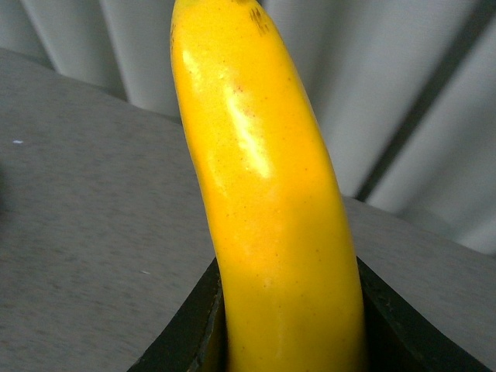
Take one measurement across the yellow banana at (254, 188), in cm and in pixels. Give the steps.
Real span ≈ 3.3 cm
Edges: (203, 198), (334, 173)
Span in pixels = sqrt((334 - 203)^2 + (198 - 173)^2) = 133 px
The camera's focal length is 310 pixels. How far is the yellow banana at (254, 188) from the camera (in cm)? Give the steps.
Depth = focal length * real span / span in pixels = 310 * 3.3 / 133 = 7.7 cm
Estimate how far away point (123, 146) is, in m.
0.41
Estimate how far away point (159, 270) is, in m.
0.31
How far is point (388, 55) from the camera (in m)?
0.25
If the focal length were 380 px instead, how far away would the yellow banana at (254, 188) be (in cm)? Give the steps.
Depth = focal length * real span / span in pixels = 380 * 3.3 / 133 = 9.4 cm
